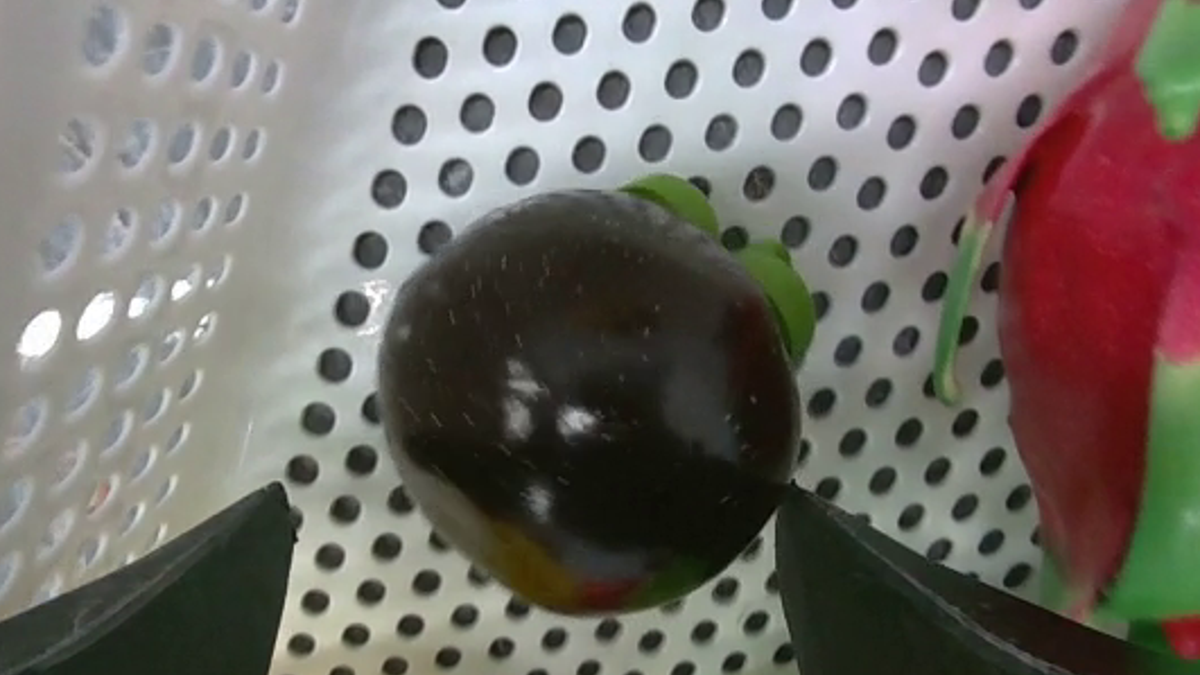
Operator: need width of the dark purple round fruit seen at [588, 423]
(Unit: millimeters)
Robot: 59 millimeters
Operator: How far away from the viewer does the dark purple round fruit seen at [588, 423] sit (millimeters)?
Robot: 114 millimeters
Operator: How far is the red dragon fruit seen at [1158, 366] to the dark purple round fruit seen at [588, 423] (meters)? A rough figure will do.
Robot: 0.07 meters
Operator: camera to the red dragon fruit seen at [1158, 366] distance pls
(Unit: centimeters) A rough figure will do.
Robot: 10 centimeters
